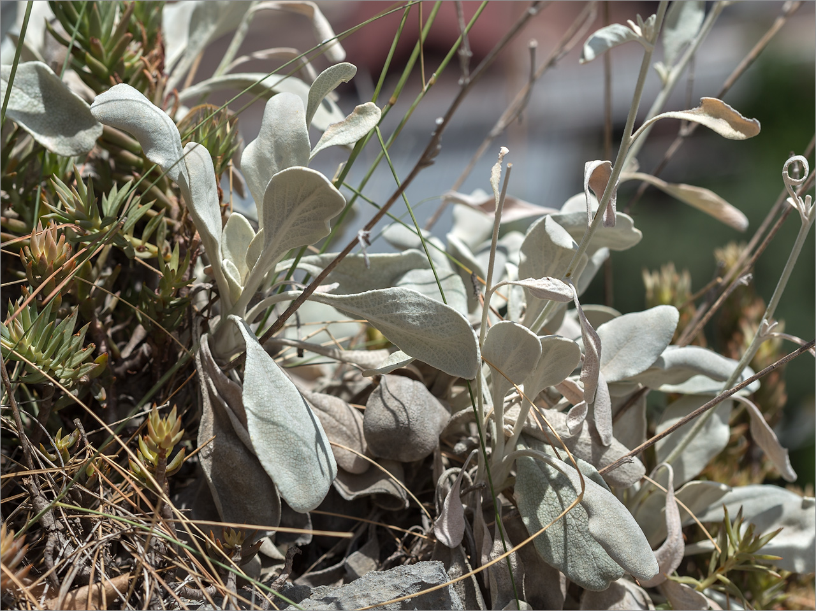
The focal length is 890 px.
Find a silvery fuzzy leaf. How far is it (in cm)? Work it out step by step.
Pixel: (284, 429)
Edges: (236, 316), (317, 506)
Apparent size = sqrt((317 - 236)**2 + (506 - 316)**2) = 207 px
True size ~ 6.5 cm
Distance from the camera = focal length * true size / apparent size = 890 * 6.5 / 207 = 27.9 cm
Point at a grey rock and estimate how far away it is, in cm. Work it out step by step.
Pixel: (389, 590)
Edges: (286, 608), (451, 587)
Apparent size = sqrt((451 - 286)**2 + (608 - 587)**2) = 166 px
True size ~ 5.5 cm
Distance from the camera = focal length * true size / apparent size = 890 * 5.5 / 166 = 29.5 cm
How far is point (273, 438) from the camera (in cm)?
27.9
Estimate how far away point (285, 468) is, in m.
0.273
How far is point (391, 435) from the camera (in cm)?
33.9
